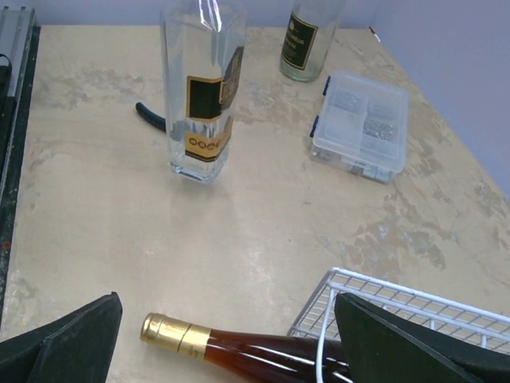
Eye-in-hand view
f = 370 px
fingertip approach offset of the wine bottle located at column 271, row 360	6.8 cm
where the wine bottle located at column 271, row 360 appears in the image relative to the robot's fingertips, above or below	below
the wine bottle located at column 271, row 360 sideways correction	right: 3.6 cm
